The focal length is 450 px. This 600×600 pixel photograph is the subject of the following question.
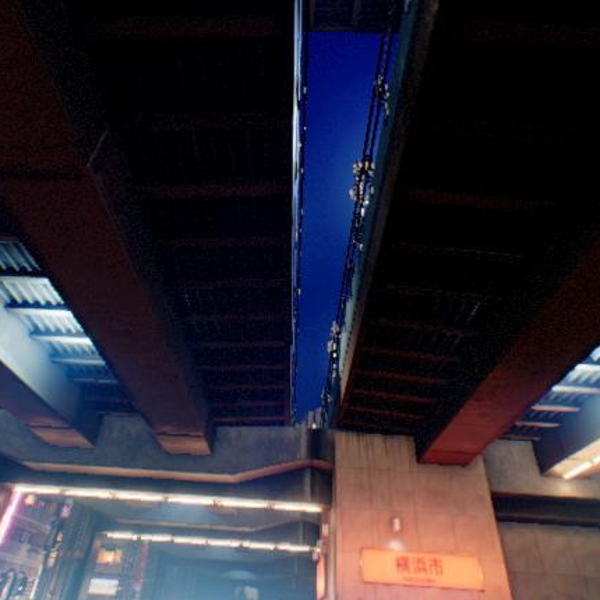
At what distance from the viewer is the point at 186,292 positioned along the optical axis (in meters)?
13.1

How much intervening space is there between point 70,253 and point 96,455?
48.1 ft

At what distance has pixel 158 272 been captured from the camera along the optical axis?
11480 millimetres

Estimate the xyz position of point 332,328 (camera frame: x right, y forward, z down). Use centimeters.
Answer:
(241, 3506, 199)

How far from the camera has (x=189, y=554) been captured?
167 feet

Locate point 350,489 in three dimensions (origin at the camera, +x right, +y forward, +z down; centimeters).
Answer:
(208, 2014, 781)

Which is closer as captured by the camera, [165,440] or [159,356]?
[159,356]

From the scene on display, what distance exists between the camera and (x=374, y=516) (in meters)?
19.6

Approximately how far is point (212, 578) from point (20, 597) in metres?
30.7

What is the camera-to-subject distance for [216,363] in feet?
55.1

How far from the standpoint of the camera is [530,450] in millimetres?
21605

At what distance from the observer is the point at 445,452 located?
19412mm

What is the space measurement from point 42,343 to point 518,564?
21.9 m

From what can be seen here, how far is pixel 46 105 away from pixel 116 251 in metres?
3.46

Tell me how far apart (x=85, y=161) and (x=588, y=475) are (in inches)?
920

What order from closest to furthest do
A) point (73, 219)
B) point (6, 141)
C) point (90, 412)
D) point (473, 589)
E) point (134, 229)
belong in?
point (6, 141)
point (73, 219)
point (134, 229)
point (473, 589)
point (90, 412)

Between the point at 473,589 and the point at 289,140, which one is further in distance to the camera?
the point at 473,589

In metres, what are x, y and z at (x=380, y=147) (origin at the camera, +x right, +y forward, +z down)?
(2.01, 11.03, -3.93)

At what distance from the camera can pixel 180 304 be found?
1376 cm

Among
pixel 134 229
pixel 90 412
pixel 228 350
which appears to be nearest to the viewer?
pixel 134 229

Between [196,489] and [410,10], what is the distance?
819 inches

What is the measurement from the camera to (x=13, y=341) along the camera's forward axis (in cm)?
1430

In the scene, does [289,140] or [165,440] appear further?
[165,440]
